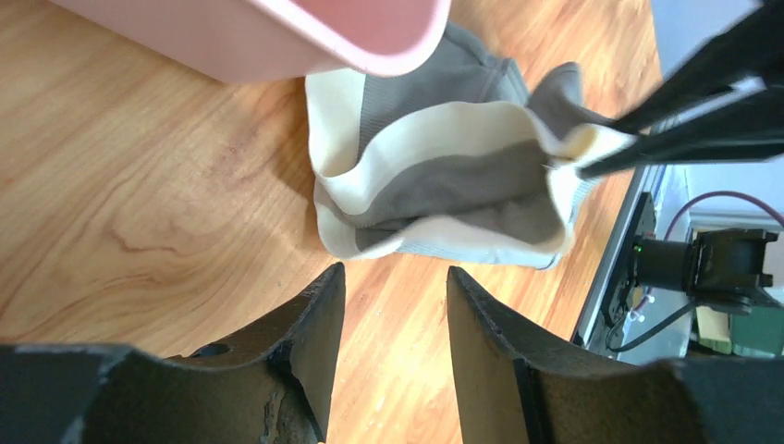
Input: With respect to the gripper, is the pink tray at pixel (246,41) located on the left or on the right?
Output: left
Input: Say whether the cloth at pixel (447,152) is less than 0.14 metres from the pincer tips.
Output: Yes
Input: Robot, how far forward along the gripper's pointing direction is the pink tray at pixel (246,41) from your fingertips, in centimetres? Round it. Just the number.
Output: 2
